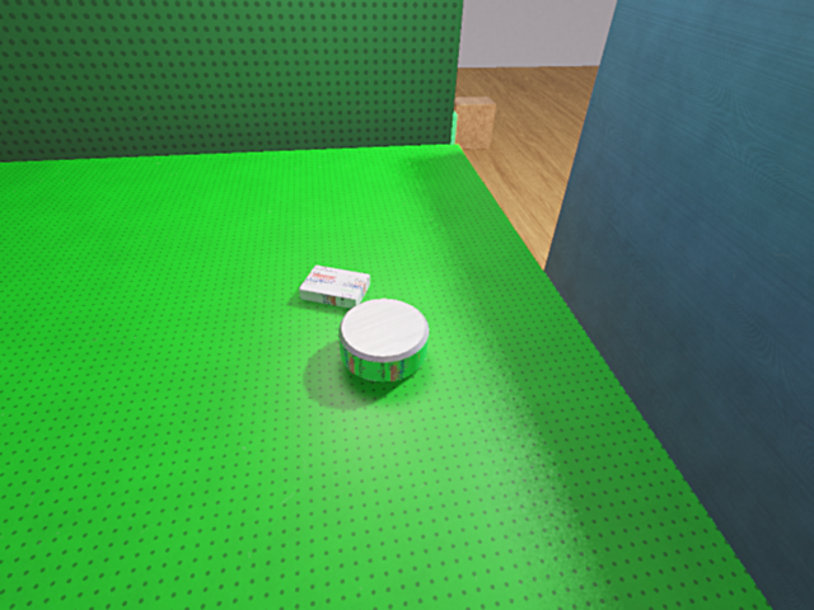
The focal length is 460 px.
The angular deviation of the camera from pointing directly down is 50°.
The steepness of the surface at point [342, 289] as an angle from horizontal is 1°.
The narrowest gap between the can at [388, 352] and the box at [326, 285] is 3 centimeters.
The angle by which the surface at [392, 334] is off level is 0°.
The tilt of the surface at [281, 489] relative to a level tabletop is 0°.
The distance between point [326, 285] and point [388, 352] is 14 centimeters.
